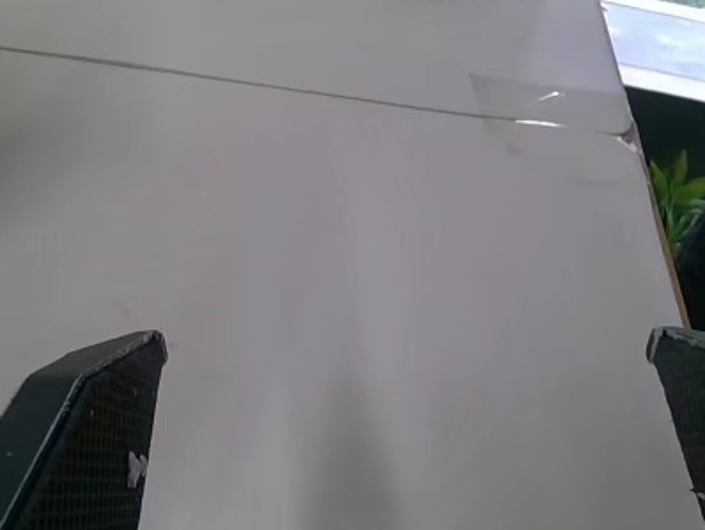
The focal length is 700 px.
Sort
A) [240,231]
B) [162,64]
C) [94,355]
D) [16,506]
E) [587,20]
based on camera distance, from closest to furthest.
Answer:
[16,506], [94,355], [240,231], [162,64], [587,20]

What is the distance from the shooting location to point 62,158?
0.22 m

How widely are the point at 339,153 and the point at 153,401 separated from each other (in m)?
0.17

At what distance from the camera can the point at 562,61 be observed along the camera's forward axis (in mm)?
323

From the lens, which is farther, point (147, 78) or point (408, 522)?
point (147, 78)

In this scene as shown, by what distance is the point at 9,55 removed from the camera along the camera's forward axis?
0.822 feet

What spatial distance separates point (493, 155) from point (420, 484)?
140 millimetres

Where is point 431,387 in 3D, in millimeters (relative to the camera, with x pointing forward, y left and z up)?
(187, -21, -33)

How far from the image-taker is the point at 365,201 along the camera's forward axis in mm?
234

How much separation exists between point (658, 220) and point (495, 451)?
0.445 feet

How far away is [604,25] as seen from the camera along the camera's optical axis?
354mm

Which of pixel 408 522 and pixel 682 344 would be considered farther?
pixel 408 522

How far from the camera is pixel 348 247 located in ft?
0.71

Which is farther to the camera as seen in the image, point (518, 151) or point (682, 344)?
point (518, 151)

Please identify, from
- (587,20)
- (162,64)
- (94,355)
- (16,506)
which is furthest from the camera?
(587,20)

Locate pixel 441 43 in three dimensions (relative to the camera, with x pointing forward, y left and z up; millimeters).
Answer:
(310, -38, 95)

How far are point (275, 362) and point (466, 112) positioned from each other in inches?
5.67

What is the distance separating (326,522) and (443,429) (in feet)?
0.13

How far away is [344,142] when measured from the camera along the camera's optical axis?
25.2cm

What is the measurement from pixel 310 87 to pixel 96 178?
0.304ft

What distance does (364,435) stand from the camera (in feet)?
0.57

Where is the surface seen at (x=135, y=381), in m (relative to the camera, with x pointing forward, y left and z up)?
(0.086, 0.027, -0.015)

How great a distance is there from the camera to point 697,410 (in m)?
0.09
